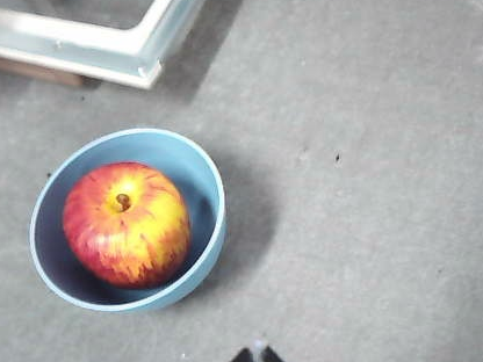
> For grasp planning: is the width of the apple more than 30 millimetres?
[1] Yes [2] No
1
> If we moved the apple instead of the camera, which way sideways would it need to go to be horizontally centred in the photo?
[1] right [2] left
1
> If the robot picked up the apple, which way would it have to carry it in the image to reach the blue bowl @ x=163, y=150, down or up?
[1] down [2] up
2
